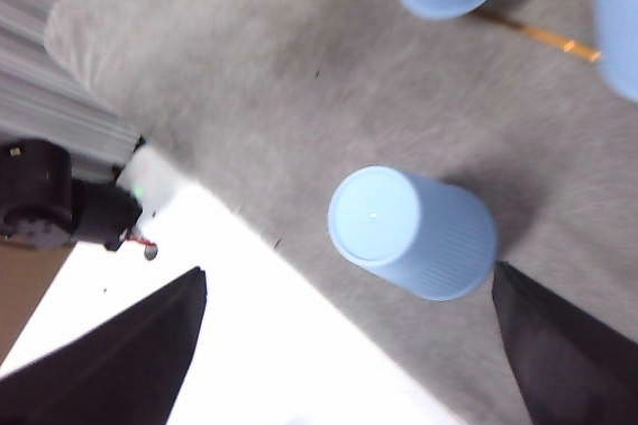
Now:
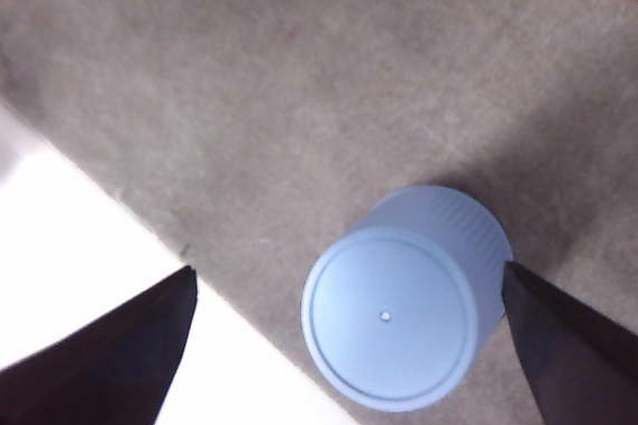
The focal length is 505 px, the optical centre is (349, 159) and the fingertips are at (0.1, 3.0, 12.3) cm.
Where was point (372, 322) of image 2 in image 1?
[365, 219]
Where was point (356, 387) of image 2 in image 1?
[357, 256]
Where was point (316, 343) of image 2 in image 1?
[336, 236]
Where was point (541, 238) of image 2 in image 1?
[513, 212]
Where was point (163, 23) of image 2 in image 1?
[269, 99]
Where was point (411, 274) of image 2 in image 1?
[386, 189]
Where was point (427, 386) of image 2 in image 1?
[393, 249]
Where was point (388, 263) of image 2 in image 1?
[373, 185]
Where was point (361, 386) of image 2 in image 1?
[359, 255]
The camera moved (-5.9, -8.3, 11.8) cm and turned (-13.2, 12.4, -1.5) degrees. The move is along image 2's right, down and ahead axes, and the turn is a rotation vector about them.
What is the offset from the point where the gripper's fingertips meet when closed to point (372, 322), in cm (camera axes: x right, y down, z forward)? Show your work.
In image 1: (365, 219)
Lens distortion: small
With the camera's turn undone = (365, 219) rotated by (13.2, -12.4, 1.5) degrees = (254, 101)
Shift in y = 101 - 322 = -221 px
Pixels from centre = 101 - 159 = -58 px
Depth = (focal length × move down - pixels from centre × move ahead) / shift = (505 × (-8.3) - (-58) × 11.8) / (-221) = (-4191.5 - (-684.4)) / (-221) = -3507.1 / (-221) = 15.9 cm
Right of the camera = (x - centre x) × depth / focal length = (372 - 349) × 15.9 / 505 = 0.7 cm
Down from the camera = (y - centre y) × depth / focal length = (322 - 159) × 15.9 / 505 = 5.1 cm
Offset = (right, down, depth) - fingertips = (0.7, 5.1, 15.9) - (0.1, 3.0, 12.3) = (0.6, 2.1, 3.6) cm
Would the fingertips close on that exact spot? no
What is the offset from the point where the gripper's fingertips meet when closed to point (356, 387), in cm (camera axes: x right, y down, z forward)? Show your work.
In image 1: (357, 256)
Lens distortion: small
With the camera's turn undone = (357, 256) rotated by (13.2, -12.4, 1.5) degrees = (246, 138)
Shift in y = 138 - 387 = -249 px
Pixels from centre = 138 - 159 = -21 px
Depth = (focal length × move down - pixels from centre × move ahead) / shift = (505 × (-8.3) - (-21) × 11.8) / (-249) = (-4191.5 - (-247.8)) / (-249) = -3943.7 / (-249) = 15.8 cm
Right of the camera = (x - centre x) × depth / focal length = (356 - 349) × 15.8 / 505 = 0.2 cm
Down from the camera = (y - centre y) × depth / focal length = (387 - 159) × 15.8 / 505 = 7.1 cm
Offset = (right, down, depth) - fingertips = (0.2, 7.1, 15.8) - (0.1, 3.0, 12.3) = (0.1, 4.1, 3.5) cm
Would the fingertips close on that exact spot? no
